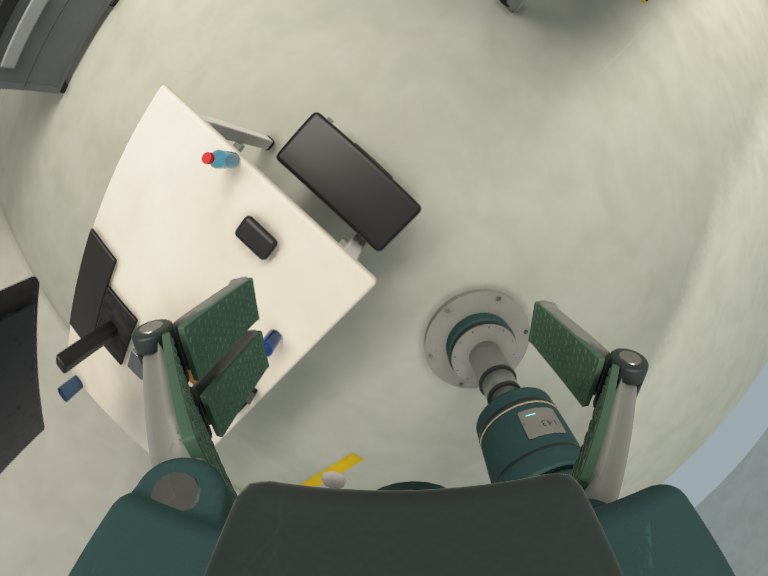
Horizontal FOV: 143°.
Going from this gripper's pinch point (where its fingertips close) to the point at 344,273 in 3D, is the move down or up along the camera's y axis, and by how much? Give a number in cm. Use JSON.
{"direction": "up", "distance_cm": 5.3}

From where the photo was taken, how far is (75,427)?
128.3 cm

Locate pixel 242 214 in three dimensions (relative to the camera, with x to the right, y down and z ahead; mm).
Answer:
(-320, -166, 634)

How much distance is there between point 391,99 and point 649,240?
5.291 ft

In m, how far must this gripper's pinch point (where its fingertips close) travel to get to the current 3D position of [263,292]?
0.594

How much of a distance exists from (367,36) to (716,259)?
269.0 cm

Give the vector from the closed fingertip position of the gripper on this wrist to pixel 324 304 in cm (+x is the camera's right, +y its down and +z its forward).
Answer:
(-14.3, 1.6, 52.1)

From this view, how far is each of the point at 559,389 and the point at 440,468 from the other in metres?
0.962

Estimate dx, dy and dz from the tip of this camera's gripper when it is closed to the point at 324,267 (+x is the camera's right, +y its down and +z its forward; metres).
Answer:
(-0.138, -0.066, 0.493)

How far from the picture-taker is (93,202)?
1.338 meters

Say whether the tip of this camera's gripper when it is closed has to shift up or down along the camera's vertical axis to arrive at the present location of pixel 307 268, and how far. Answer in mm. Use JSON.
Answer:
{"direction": "up", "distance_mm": 65}

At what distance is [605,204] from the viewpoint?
4.176 ft

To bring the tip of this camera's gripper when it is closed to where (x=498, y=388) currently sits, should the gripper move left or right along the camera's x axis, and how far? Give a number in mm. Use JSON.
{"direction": "right", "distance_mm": 420}

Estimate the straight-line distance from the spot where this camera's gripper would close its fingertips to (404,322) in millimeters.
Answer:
1349

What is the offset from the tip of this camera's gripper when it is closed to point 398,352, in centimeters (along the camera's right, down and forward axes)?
(6.8, 31.1, 139.3)

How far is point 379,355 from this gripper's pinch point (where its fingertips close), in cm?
144.0

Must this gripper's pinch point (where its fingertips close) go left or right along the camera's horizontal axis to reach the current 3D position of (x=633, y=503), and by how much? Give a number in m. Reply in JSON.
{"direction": "right", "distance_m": 0.034}

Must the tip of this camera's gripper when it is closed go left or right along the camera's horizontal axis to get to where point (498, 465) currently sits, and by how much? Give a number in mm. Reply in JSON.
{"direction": "right", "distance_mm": 310}

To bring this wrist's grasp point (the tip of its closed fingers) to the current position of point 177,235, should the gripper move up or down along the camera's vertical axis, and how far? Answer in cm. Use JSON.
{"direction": "up", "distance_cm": 15.4}

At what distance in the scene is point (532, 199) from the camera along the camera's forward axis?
1.295m
